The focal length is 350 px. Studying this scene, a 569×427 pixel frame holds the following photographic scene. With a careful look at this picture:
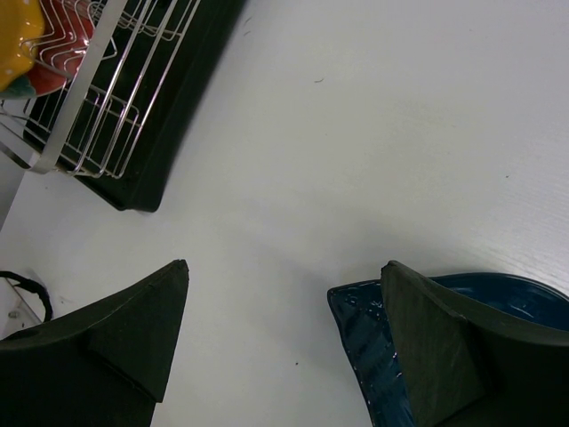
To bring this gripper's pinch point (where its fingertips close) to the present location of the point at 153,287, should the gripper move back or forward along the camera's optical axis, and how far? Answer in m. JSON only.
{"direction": "back", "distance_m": 0.038}

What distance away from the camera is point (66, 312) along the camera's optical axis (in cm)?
47.5

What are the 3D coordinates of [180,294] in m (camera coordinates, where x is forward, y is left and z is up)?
(0.138, 0.044, -0.031)

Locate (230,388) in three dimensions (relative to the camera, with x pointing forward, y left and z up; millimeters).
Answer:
(332, 57, -163)

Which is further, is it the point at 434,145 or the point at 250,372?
the point at 250,372

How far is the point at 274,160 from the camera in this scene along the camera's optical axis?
354mm

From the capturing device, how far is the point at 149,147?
382 mm

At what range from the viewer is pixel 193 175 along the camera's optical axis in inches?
15.87

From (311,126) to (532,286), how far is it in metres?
0.22

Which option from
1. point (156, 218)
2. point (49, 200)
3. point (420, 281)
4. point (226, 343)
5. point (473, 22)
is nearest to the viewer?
point (420, 281)

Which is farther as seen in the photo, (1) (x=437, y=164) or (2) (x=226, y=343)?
(2) (x=226, y=343)

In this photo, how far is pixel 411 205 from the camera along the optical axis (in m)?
0.28

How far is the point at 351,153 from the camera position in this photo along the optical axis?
316 mm

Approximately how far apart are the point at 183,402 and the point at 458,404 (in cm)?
34.2

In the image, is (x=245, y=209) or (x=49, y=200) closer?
(x=245, y=209)

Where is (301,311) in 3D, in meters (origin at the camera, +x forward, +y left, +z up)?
(0.311, -0.010, -0.084)

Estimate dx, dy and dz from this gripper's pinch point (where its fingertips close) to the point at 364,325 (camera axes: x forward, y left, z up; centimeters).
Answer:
(10.7, -5.6, -5.7)

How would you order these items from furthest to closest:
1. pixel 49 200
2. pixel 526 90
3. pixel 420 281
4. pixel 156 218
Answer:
pixel 49 200 > pixel 156 218 > pixel 526 90 > pixel 420 281

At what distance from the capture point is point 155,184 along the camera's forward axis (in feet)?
1.33

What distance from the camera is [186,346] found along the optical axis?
36.6 cm

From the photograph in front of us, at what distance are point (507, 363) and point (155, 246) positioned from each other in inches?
15.83

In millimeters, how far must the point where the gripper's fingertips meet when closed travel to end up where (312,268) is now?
168

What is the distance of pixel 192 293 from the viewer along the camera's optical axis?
0.37 meters

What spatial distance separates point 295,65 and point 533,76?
0.695ft

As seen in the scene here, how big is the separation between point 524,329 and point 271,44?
38.2cm

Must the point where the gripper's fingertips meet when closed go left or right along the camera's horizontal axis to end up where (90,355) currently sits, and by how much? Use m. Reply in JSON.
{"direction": "left", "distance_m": 0.041}

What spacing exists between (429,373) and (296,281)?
0.22 m
